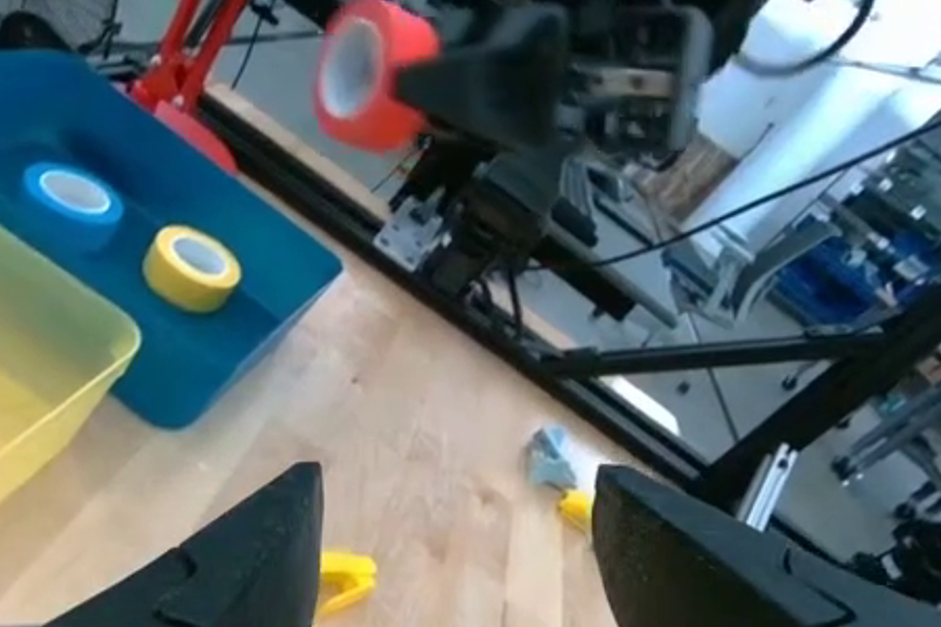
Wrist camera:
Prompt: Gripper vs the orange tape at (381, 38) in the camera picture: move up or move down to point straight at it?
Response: up

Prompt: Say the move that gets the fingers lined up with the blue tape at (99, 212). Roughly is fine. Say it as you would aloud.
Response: one hundred ninety-eight millimetres to the left, one millimetre up

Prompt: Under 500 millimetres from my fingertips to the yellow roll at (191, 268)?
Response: yep

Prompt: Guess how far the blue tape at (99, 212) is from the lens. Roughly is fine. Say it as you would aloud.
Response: four hundred thirty-three millimetres

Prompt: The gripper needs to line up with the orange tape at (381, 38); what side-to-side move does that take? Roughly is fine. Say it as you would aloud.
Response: fifteen millimetres to the left

